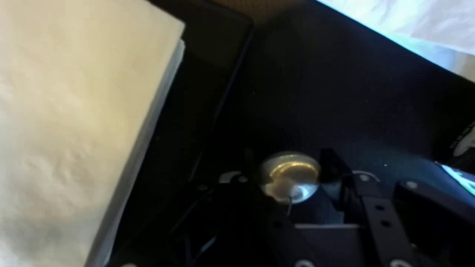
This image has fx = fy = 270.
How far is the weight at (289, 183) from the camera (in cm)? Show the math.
Physical span ≈ 3.1 cm
Opposite edges: (289, 151), (289, 204)
Apparent span = 204 − 151 = 53 px
Depth = focal length × physical span / apparent span = 270 × 3.1 / 53 = 15.8 cm
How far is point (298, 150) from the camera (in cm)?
20.0
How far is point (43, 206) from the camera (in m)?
0.092
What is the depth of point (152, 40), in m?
0.093
